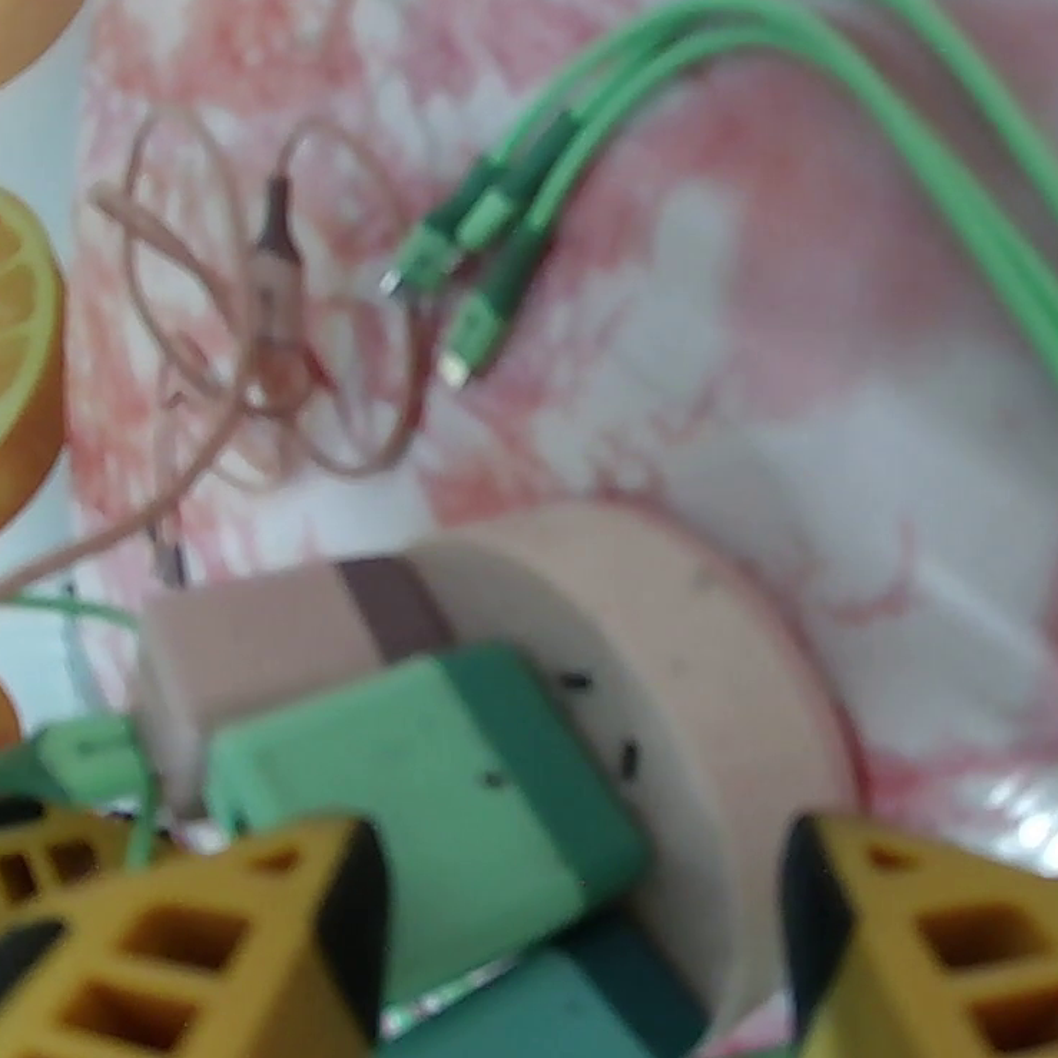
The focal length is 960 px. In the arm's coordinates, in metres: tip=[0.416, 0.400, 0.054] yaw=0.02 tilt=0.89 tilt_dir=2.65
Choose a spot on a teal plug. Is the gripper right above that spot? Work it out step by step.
Teal plug: pixel (500, 821)
Spot straight below the gripper: (832, 751)
Offset right in the picture ≈ -0.023 m
Offset up in the picture ≈ -0.004 m
Picture right, in the arm's axes = (cos(yaw), sin(yaw)) = (cos(0.02), sin(0.02)) = (1.000, 0.020)
Picture up, in the arm's axes = (-sin(yaw), cos(yaw)) = (-0.020, 1.000)
Move = offset right × picture right + offset up × picture up = -0.023 × (1.000, 0.020) + (-0.004) × (-0.020, 1.000) = (-0.023, -0.004) m
New position = tip + move = (0.416, 0.400) + (-0.023, -0.004) = (0.393, 0.396) m
Length of the move = √((-0.023)² + (-0.004)²) = 0.023 m
Lined up (within 0.02 m)? 0.023 ≥ 0.02, so no
